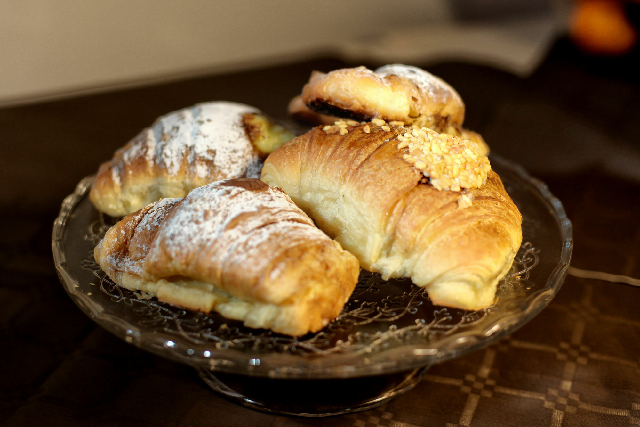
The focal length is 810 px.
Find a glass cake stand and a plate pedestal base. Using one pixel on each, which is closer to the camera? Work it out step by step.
Glass cake stand: pixel (347, 343), depth ≈ 39.7 cm
Plate pedestal base: pixel (311, 391), depth ≈ 44.4 cm
Compare the depths: 39.7 < 44.4
Answer: glass cake stand
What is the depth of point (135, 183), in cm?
52.3
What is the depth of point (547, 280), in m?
0.439
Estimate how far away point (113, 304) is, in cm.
42.3
